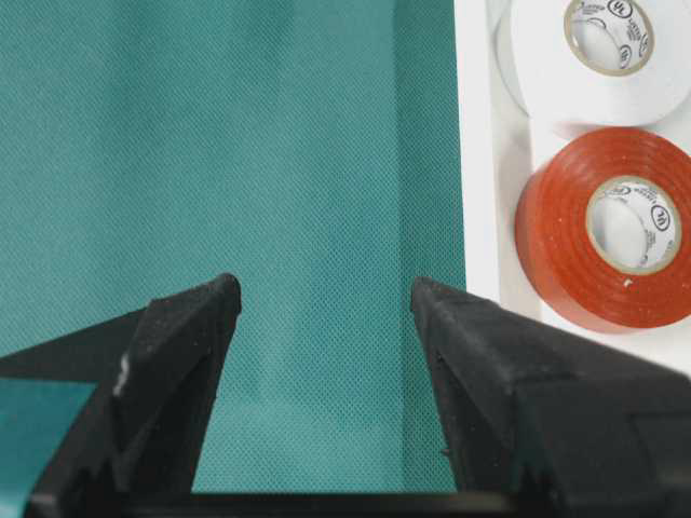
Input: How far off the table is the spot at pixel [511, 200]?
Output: about 0.0 cm
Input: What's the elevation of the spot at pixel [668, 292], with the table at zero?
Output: about 2.1 cm
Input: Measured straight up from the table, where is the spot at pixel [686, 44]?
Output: about 2.0 cm
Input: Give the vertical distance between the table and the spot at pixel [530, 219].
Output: about 1.5 cm
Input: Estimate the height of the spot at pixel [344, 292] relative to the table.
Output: about 0.0 cm
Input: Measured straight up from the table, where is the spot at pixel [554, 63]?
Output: about 1.9 cm
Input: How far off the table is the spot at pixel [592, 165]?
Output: about 2.1 cm
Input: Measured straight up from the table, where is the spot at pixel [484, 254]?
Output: about 2.0 cm
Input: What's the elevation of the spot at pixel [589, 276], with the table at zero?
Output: about 2.0 cm
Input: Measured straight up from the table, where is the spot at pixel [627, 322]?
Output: about 2.1 cm
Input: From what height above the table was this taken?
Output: about 24.3 cm
